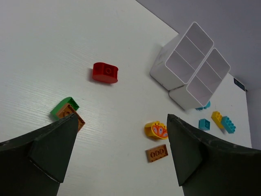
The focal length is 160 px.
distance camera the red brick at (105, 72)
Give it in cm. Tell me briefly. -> The range from the camera to the red brick at (105, 72) is 36.8cm.
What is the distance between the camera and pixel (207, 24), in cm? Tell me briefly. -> Seen from the camera, pixel (207, 24) lies at a depth of 58.1cm.
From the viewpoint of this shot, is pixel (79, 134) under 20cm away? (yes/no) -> no
